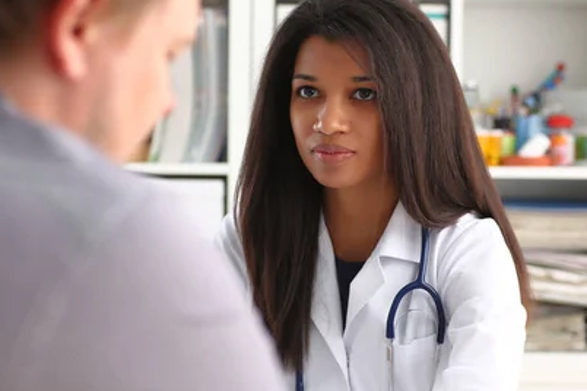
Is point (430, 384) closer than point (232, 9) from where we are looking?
Yes

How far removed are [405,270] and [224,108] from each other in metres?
1.22

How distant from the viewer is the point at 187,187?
276 centimetres

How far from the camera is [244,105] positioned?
9.01 ft

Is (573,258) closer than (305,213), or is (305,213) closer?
(305,213)

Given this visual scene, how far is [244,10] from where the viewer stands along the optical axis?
8.95ft

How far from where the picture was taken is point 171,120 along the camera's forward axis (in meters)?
2.78

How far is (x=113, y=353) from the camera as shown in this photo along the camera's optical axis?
50 cm

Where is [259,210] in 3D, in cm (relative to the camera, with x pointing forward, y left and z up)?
(177, 6, -2)

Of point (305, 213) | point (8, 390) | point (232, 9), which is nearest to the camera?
point (8, 390)

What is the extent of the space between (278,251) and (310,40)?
0.33m

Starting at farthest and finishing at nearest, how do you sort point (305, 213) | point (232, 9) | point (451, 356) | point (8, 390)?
point (232, 9), point (305, 213), point (451, 356), point (8, 390)

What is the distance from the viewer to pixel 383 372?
1621mm

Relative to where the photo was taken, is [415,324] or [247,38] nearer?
[415,324]

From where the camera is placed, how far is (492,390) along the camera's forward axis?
142cm

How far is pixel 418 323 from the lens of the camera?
5.33ft

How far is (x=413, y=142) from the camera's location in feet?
5.32

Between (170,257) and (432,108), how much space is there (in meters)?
1.18

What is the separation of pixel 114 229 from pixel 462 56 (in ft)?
8.51

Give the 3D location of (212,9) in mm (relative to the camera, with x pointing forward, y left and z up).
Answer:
(2749, 201, 463)

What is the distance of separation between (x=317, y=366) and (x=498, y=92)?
1.59 metres

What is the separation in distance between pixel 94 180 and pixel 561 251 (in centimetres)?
242

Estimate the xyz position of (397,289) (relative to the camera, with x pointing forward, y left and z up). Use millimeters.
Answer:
(1650, -157, -142)
